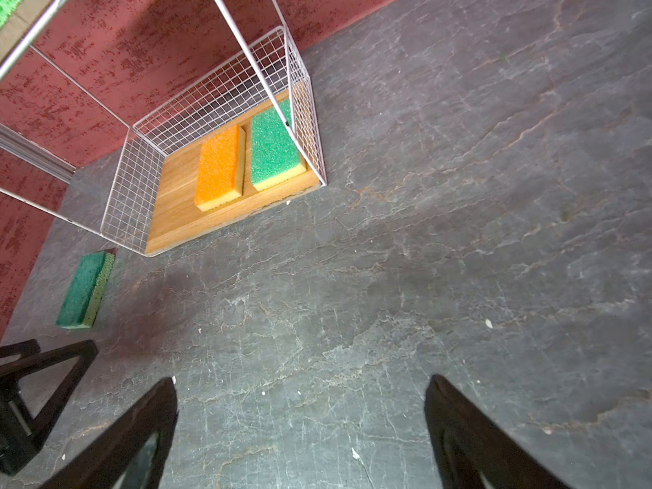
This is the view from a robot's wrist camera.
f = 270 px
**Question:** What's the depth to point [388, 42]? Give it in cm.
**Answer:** About 38.0 cm.

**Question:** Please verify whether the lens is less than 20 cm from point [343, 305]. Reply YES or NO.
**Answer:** NO.

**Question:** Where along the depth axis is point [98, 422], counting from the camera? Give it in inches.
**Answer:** About 12.7 in.

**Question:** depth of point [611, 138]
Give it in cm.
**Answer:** About 24.1 cm.

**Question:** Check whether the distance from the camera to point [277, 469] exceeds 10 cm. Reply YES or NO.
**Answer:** YES.

